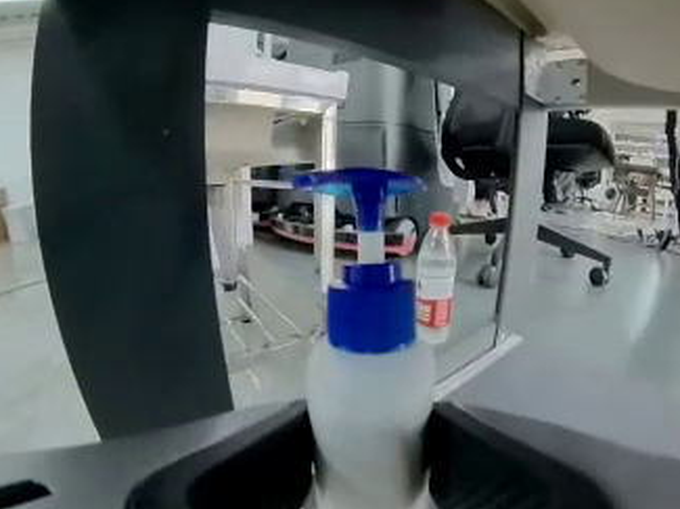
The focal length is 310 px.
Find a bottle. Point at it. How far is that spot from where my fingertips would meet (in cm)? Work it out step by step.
Where the fingertips would meet: at (348, 400), depth ≈ 10.7 cm
Bottle: at (369, 373), depth ≈ 9.0 cm
Forward = object depth − fingertip depth = 9.0 − 10.7 = -1.7 cm
Right of the fingertips ≈ 0.7 cm
Down from the fingertips ≈ -1.7 cm
Straight-line distance = √(forward² + right² + down²) = √((-1.7)² + 0.7² + (-1.7)²) = 2.5 cm
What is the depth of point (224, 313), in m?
0.800
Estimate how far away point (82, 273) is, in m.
0.093
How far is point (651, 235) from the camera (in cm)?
154.5
